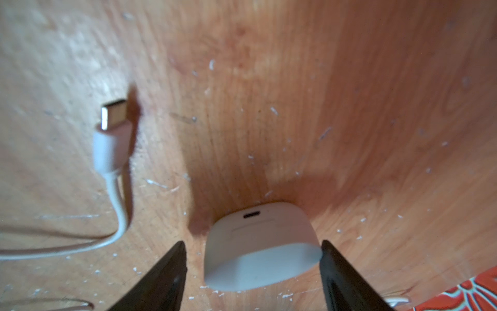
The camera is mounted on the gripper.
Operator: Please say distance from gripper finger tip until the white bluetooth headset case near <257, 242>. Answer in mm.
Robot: 23
